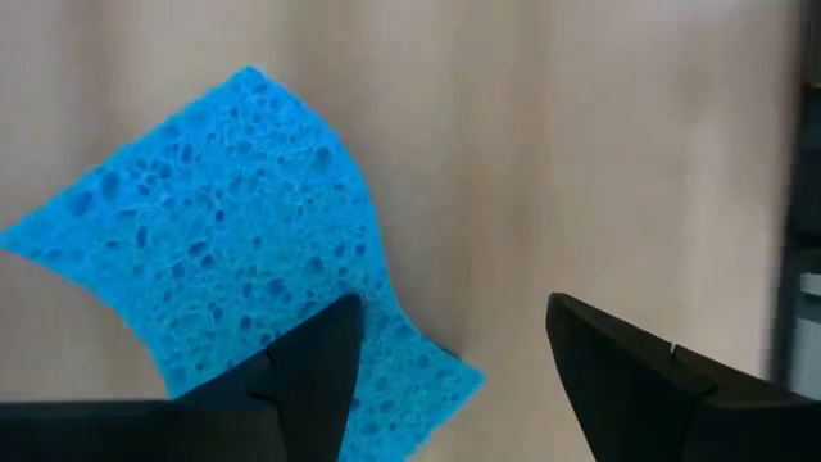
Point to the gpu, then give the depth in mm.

I can't spot any gpu.

Find a bright blue sponge and give the pixel.

(220, 244)

